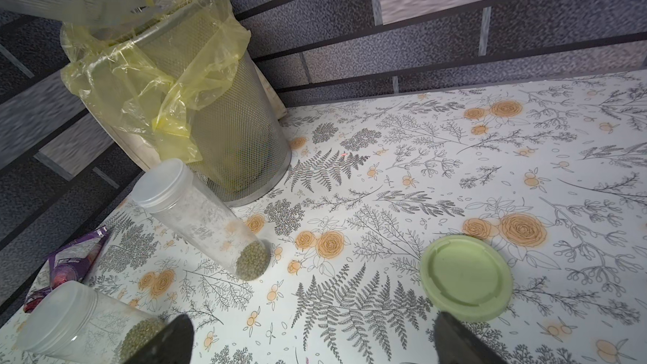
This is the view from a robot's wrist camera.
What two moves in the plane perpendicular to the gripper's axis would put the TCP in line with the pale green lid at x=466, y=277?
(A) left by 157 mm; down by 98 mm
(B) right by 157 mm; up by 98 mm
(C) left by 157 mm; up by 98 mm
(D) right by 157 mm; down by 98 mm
D
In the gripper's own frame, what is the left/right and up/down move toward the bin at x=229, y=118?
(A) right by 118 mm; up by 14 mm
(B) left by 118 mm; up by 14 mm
B
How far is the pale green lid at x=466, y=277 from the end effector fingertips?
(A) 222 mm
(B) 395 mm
A
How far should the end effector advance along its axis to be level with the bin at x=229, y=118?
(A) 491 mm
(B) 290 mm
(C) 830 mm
B
